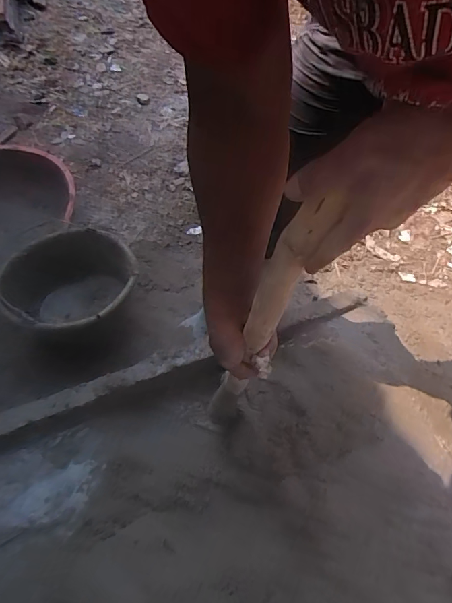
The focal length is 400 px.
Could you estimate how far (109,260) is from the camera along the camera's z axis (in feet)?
3.443

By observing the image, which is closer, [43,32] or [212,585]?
[212,585]

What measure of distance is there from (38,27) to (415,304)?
7.530 ft

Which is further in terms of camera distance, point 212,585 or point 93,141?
point 93,141

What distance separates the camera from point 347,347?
35.45 inches

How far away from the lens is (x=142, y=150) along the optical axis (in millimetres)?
1504

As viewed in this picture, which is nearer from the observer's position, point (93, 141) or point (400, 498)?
point (400, 498)

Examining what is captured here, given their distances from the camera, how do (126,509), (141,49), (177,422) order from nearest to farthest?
(126,509) → (177,422) → (141,49)

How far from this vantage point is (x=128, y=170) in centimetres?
143.2

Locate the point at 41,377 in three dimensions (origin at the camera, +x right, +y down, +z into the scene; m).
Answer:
(-0.408, 0.166, 0.925)

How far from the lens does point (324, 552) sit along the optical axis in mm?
723

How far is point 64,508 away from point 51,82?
1.750m

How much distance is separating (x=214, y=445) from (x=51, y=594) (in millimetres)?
353

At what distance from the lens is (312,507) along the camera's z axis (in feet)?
2.458

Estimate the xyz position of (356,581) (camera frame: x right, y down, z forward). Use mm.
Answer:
(220, 467, 702)

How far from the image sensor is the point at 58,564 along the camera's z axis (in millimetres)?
728

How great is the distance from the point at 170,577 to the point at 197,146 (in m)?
0.709

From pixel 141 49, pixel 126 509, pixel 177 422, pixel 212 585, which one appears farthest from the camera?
pixel 141 49

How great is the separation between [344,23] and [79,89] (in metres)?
1.868

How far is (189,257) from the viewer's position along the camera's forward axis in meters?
1.228

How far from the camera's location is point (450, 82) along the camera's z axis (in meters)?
0.204

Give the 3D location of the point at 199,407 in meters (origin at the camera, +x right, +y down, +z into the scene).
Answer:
(-0.058, 0.232, 0.915)

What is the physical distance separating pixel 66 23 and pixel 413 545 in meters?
2.672
